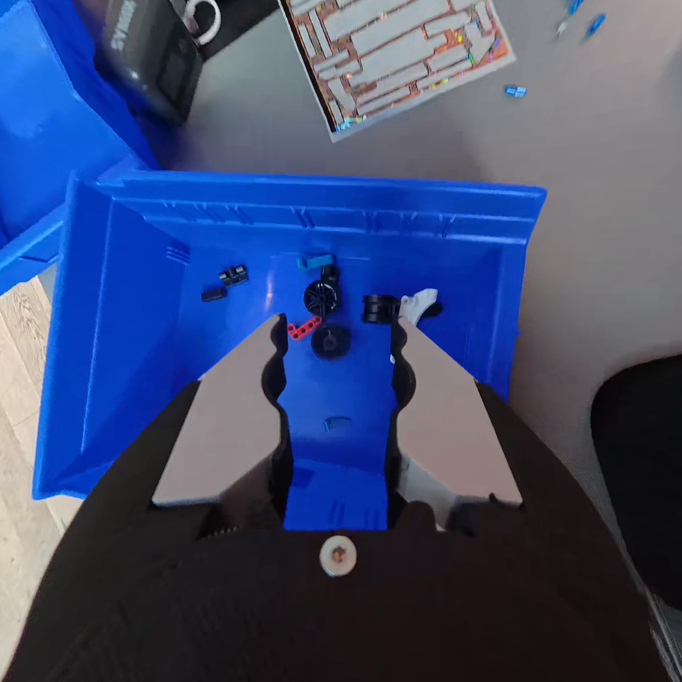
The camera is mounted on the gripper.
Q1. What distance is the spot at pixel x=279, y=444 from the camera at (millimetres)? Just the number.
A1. 73

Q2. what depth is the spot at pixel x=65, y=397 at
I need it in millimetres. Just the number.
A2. 203

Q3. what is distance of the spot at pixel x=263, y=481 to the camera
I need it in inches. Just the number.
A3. 2.7

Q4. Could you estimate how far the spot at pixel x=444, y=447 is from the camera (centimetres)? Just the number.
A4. 7.3

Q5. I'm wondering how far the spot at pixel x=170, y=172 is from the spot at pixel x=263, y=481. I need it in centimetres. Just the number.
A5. 19.8

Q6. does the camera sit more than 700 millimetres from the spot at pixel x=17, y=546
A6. yes

